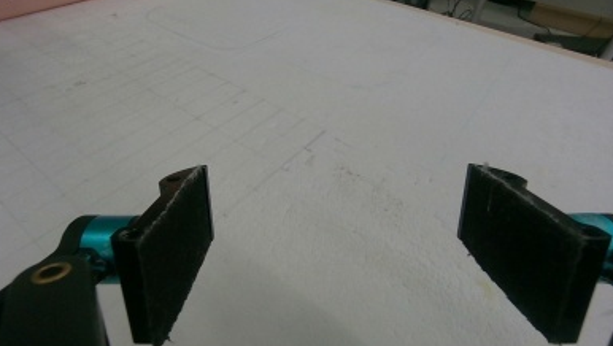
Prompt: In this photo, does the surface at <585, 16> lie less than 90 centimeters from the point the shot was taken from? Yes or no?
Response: No.

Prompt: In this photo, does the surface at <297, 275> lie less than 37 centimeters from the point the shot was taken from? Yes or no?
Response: Yes.

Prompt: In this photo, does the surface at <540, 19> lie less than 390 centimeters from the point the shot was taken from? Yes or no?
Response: Yes.

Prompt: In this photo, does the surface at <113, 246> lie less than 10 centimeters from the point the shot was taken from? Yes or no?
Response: Yes.

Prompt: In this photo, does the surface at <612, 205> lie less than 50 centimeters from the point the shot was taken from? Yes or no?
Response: Yes.

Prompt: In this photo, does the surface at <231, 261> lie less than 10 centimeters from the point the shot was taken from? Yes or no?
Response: No.

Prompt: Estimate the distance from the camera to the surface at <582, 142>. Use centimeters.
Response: Roughly 24.9 centimeters.

